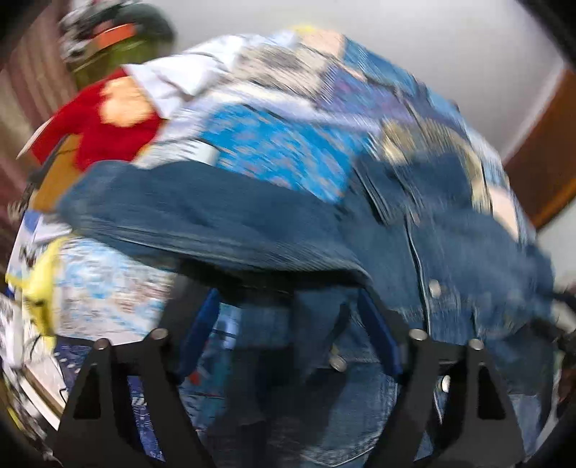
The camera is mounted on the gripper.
Of the two, point (416,327) and point (394,88), the one nearest the camera is point (416,327).
Of the two, point (296,45) and point (448,78), the one nearest the camera is point (296,45).
Of the two, point (335,361) and point (263,406), the one nearest the camera is point (263,406).
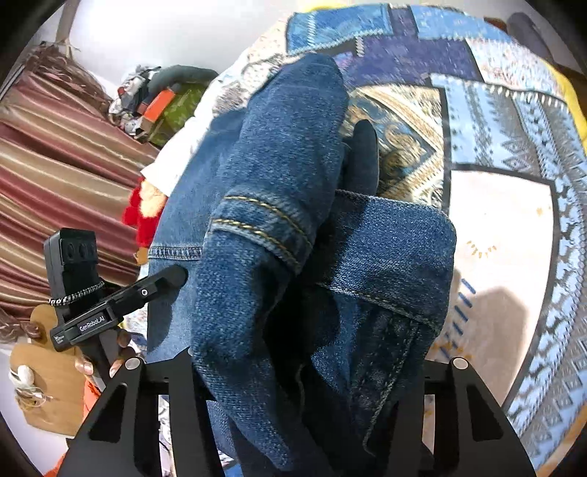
Of the two, point (431,129) and point (149,144), the one nearest the camera is point (431,129).
Of the two, point (427,121) and point (128,236), the one nearest the camera is point (427,121).
Of the two, point (470,262) and point (253,365), the one nearest the camera is point (253,365).
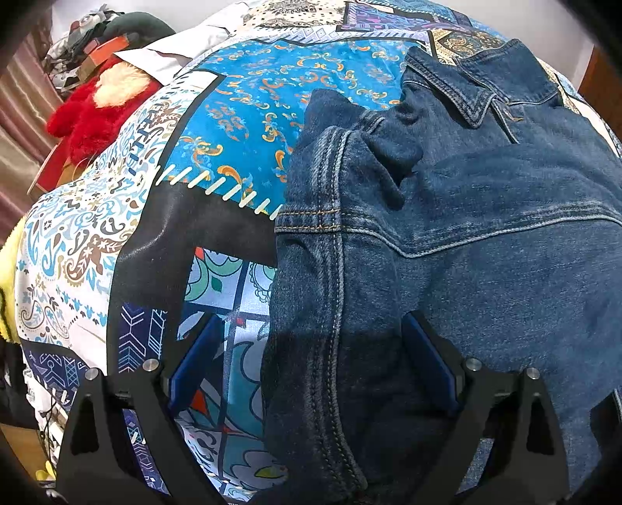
Of the two, point (381,197) and point (333,62), the one nearest the camera is point (381,197).
Of the two, point (229,250) and point (383,365), the one nearest the camera is point (383,365).
Of the two, point (178,280) and point (437,158), the one nearest the camera is point (178,280).
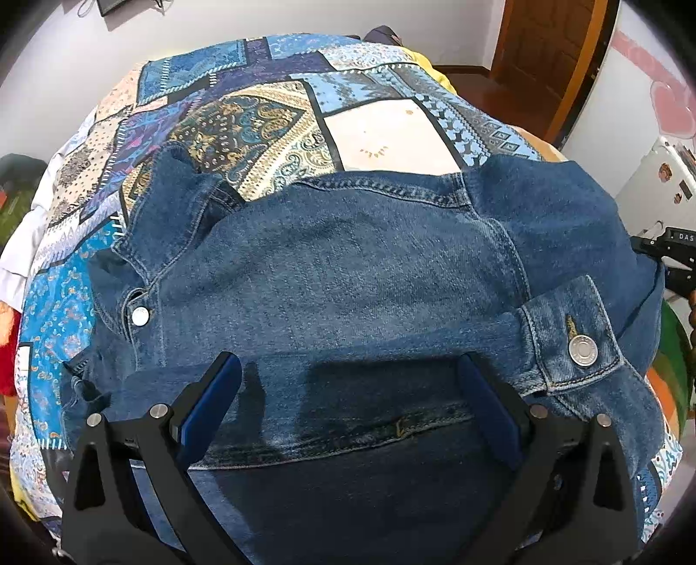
Of the two, point (421,154) and point (522,172), the one nearest the camera is point (522,172).
Of the two, point (491,370) and point (369,279), the one nearest the camera is point (491,370).
Of the two, point (239,322) and point (180,92), the one nearest the camera is point (239,322).
